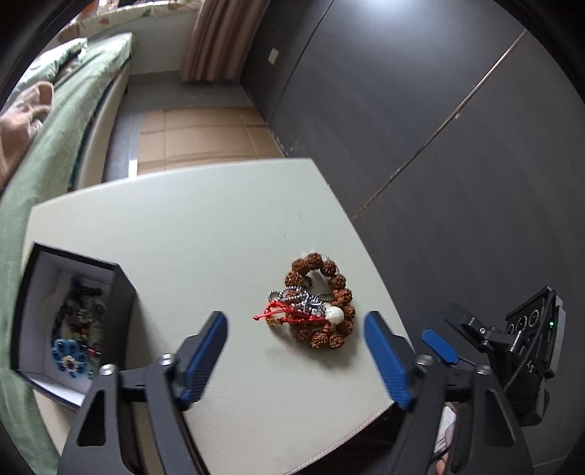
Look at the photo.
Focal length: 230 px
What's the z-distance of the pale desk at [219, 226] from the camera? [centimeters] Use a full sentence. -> The range from the camera to the pale desk at [219, 226] is 23.3 centimeters.
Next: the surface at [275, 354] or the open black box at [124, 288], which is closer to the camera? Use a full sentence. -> The nearer to the camera, of the surface at [275, 354] and the open black box at [124, 288], is the open black box at [124, 288].
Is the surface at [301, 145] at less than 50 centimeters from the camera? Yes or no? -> no
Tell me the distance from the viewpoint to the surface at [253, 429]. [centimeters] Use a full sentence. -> The distance between the lens and the surface at [253, 429] is 15.1 centimeters.
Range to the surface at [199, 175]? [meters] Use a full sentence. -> Relative to the camera, the surface at [199, 175] sits at a depth of 0.253 meters.
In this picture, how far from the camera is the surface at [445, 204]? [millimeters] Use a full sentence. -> The surface at [445, 204] appears at a camera distance of 465 millimeters.
